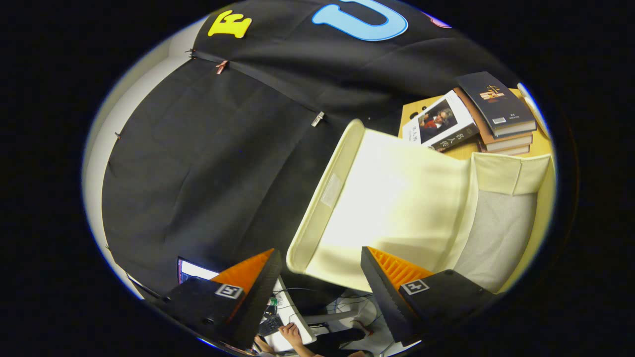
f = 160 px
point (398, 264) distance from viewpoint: 10.2 cm.
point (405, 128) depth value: 53.8 cm.
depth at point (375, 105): 73.2 cm.
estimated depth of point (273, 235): 75.9 cm.
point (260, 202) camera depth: 74.2 cm.
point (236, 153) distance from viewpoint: 68.9 cm.
